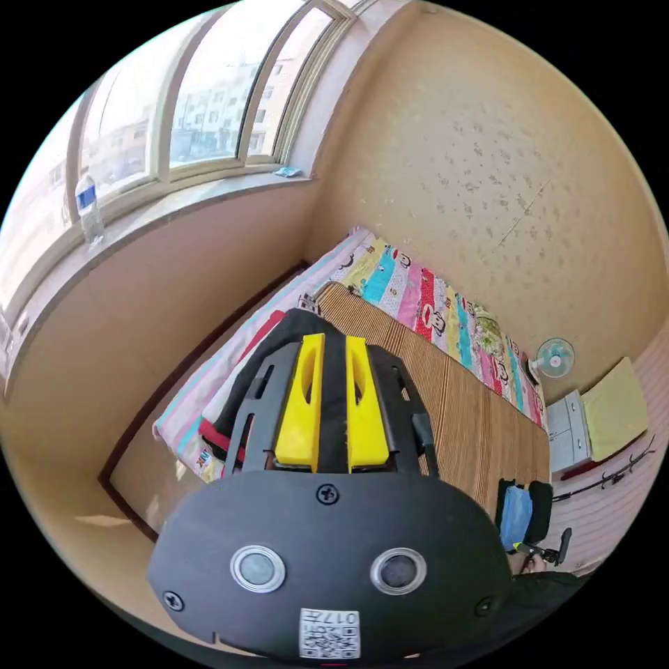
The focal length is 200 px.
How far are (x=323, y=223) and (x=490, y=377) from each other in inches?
71.00

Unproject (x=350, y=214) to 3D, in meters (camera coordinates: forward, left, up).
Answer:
(1.425, -0.099, 1.059)

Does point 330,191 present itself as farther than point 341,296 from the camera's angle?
Yes

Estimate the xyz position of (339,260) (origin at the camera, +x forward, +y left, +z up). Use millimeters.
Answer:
(1122, -4, 487)

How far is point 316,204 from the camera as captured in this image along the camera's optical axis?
4.590 feet

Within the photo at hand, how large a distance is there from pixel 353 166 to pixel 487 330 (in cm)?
164.7

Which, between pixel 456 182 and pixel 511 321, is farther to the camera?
pixel 511 321

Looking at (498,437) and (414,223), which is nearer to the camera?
(498,437)

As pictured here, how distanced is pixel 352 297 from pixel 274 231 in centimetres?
78.3

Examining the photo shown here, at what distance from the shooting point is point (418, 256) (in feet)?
4.796

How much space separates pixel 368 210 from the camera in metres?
1.353

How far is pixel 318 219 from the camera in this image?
5.080ft

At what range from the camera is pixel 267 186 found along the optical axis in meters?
0.818

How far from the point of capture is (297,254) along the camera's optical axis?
67.88 inches

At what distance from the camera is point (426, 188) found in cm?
106.5

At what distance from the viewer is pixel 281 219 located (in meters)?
1.173

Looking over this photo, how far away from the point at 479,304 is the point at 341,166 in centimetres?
164.0

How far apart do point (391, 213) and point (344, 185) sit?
1.459 feet

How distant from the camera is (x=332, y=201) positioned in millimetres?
1392

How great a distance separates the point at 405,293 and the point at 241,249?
1065 mm

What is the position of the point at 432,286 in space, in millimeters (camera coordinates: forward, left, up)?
(1375, -721, 424)
